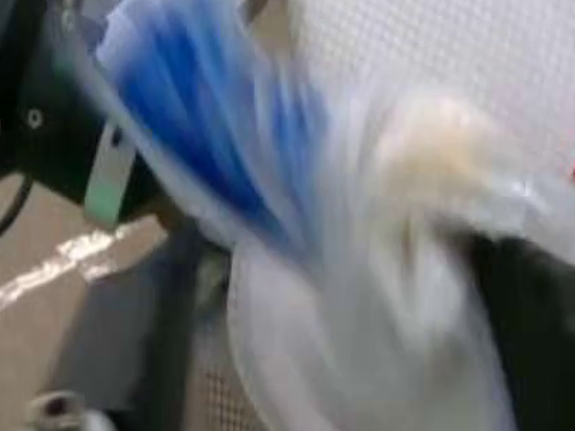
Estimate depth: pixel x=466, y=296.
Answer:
~13.2cm
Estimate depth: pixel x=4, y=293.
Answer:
~89.6cm
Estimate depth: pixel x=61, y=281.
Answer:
~90.0cm
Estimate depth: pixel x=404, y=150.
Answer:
~12.6cm
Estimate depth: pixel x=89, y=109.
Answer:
~22.7cm
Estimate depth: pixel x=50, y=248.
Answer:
~96.5cm
